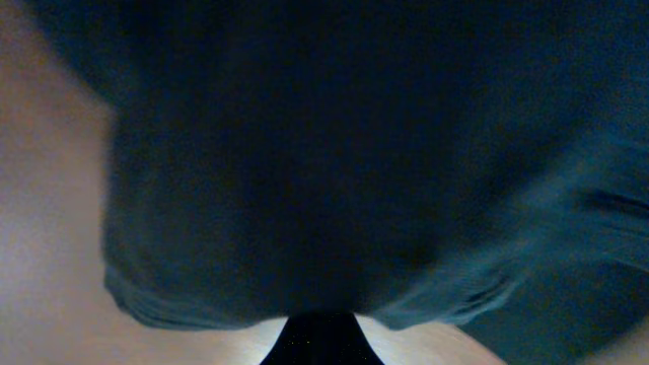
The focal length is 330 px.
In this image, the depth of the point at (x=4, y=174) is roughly 0.152 m.
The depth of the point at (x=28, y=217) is 0.158 m.
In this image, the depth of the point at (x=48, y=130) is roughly 0.148 m.
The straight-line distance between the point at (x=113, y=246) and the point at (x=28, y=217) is 0.042 m.
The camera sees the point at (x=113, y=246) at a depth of 0.161 m.
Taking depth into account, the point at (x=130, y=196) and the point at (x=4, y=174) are 0.060 m apart.
